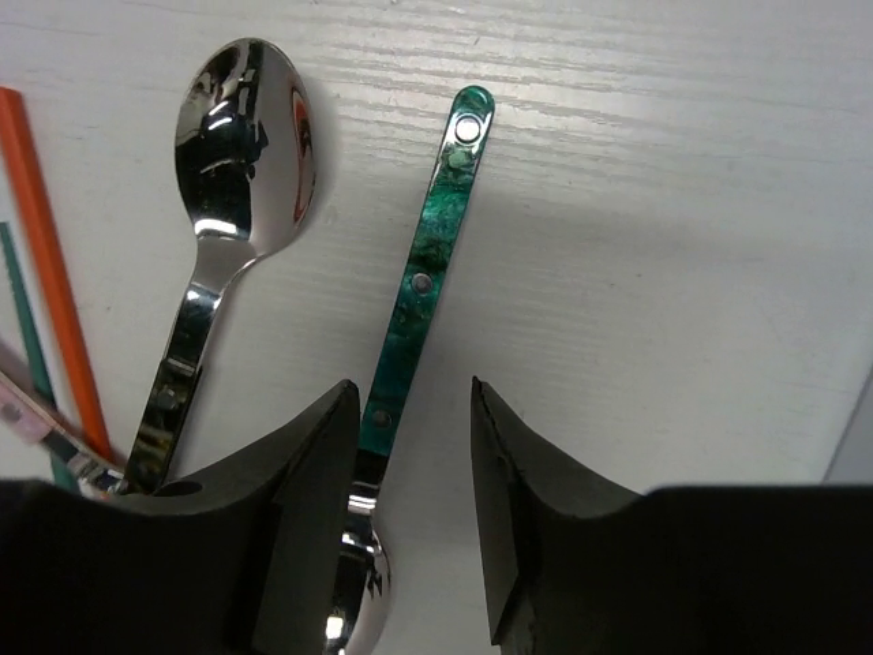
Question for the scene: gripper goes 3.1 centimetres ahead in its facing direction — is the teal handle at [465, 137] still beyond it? yep
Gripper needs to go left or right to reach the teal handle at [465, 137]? right
